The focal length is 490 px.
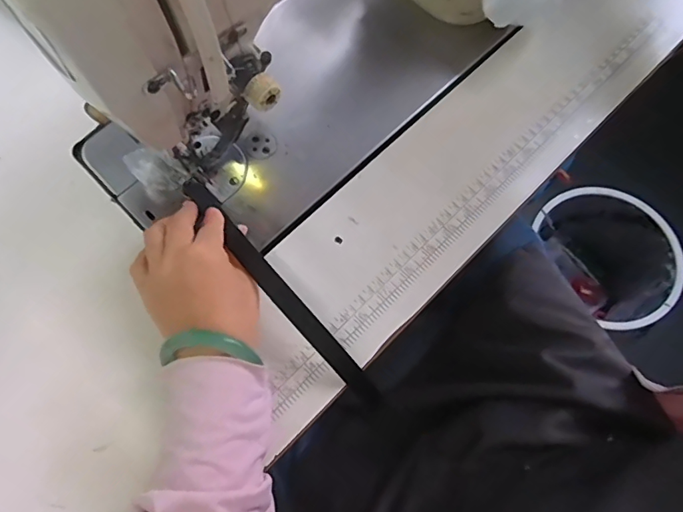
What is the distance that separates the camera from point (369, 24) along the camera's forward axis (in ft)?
1.521

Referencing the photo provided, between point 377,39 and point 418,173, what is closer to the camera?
point 418,173

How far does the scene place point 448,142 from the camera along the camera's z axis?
1.360 ft

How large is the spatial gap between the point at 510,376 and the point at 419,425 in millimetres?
115

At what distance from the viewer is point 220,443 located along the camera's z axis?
0.283m

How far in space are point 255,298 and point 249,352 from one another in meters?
0.038

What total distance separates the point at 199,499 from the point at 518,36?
455 mm

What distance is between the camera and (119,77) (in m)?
0.231

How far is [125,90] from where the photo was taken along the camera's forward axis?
0.238 metres

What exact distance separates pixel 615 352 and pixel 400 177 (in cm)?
33.0

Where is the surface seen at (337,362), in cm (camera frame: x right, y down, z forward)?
(-0.3, 7.3, 33.5)

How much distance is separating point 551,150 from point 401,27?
0.182 meters

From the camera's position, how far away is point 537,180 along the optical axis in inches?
15.93

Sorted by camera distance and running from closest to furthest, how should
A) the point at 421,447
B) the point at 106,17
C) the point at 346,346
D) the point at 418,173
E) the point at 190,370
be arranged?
the point at 106,17
the point at 190,370
the point at 346,346
the point at 418,173
the point at 421,447

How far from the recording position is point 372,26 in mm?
463

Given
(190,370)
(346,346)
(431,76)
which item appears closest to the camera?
(190,370)

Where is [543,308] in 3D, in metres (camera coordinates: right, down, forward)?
(0.229, 0.060, 0.553)

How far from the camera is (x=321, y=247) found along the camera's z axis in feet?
1.254

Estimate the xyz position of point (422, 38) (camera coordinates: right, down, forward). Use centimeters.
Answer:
(7.7, -20.5, 46.1)

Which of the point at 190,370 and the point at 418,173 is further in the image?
the point at 418,173

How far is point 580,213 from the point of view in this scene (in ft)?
3.313

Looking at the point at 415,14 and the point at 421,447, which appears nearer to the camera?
the point at 415,14

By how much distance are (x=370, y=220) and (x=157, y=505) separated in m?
0.240
